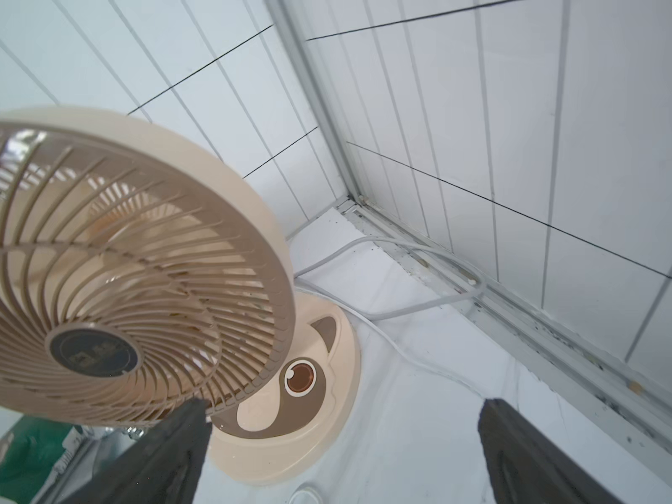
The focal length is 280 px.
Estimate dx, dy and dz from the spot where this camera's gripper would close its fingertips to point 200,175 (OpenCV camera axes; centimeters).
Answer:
(-6.9, -8.5, 4.3)

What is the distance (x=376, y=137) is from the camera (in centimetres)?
42.2

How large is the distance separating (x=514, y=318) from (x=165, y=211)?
0.350m

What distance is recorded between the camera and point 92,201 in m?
0.135

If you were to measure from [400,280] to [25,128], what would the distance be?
14.22 inches

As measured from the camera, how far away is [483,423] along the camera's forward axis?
3.69 inches

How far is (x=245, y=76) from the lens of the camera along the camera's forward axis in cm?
44.5

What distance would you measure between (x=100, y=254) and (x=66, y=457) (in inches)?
15.73

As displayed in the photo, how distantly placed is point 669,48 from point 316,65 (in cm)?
41.8

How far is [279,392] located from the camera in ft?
1.069

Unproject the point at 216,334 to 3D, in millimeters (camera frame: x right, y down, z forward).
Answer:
(-78, 50, 189)

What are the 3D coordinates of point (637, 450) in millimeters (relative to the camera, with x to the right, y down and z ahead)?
(227, 139, 201)

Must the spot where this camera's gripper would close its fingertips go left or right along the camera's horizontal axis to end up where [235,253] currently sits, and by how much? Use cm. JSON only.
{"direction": "left", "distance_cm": 6.0}

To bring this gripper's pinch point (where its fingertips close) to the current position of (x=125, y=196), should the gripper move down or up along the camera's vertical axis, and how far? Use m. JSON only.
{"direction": "up", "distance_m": 0.074}

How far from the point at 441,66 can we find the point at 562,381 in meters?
0.293

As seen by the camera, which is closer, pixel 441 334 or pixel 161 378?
pixel 161 378

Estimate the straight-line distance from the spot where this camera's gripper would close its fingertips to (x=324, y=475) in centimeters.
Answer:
23.7

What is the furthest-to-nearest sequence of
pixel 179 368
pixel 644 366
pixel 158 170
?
1. pixel 644 366
2. pixel 179 368
3. pixel 158 170

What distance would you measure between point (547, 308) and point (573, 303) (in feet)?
0.105

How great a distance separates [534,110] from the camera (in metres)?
0.204

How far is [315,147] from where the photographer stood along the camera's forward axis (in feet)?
1.783

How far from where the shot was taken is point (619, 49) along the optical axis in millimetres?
147

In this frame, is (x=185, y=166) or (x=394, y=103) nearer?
(x=185, y=166)

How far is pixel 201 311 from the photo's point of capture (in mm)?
176

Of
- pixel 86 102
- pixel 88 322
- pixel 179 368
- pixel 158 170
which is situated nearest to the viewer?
pixel 158 170

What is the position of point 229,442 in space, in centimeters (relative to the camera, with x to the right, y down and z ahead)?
(-11.6, 19.7, 31.8)

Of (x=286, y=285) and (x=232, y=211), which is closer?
(x=232, y=211)
